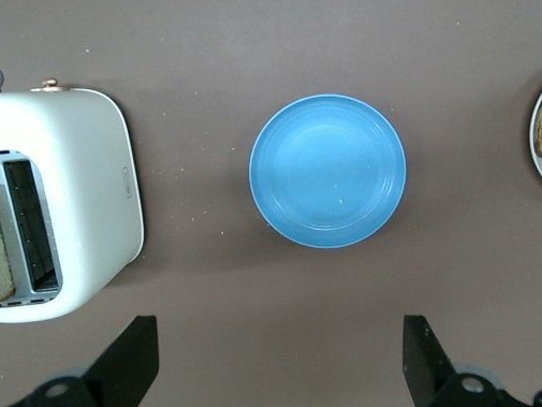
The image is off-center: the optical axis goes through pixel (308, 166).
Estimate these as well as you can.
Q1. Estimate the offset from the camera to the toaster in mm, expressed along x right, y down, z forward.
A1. (-234, -19, 376)

